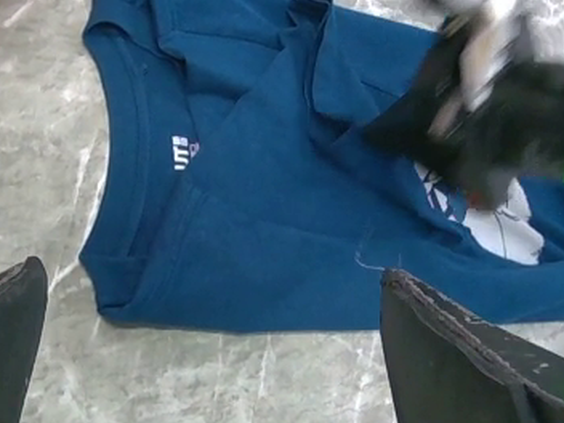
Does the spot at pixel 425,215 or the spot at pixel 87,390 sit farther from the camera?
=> the spot at pixel 425,215
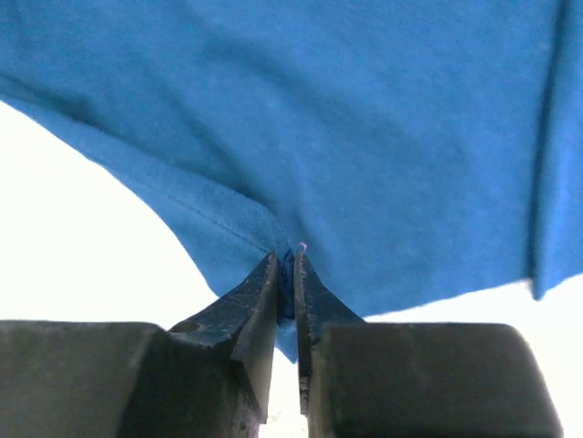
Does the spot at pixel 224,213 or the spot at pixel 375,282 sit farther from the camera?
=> the spot at pixel 375,282
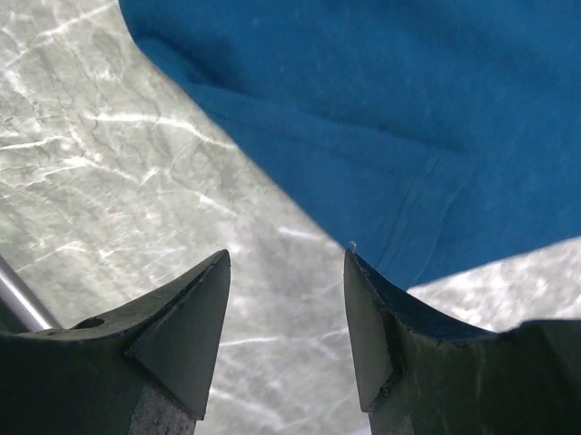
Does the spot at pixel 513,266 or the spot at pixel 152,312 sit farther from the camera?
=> the spot at pixel 513,266
